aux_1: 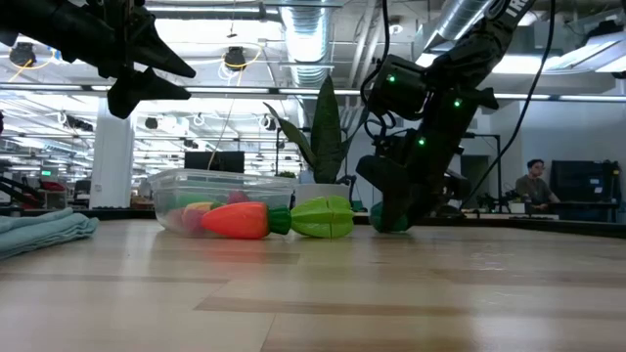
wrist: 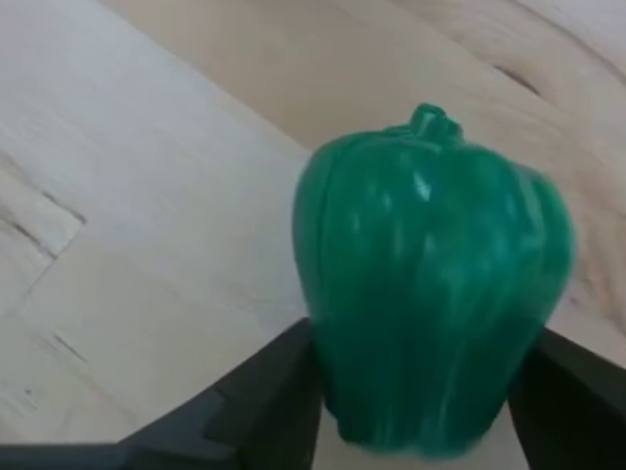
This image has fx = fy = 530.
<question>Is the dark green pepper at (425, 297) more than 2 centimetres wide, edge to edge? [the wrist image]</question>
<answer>Yes.</answer>
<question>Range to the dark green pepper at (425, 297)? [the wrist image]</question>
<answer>I'd say 7.3 centimetres.</answer>
